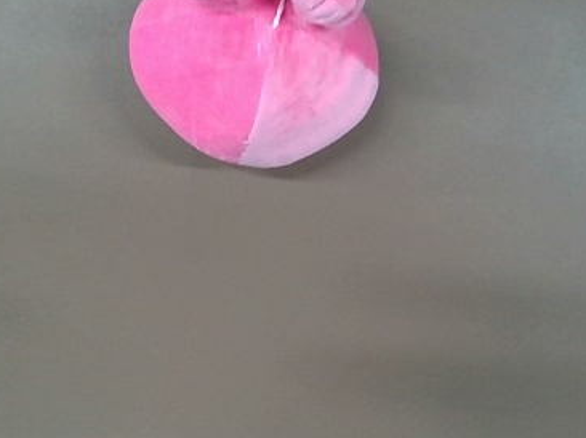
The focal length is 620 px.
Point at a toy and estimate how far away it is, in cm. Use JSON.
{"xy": [255, 51], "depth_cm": 38.9}
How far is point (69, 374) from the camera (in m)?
0.595
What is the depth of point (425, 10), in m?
0.522
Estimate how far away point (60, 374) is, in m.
0.595
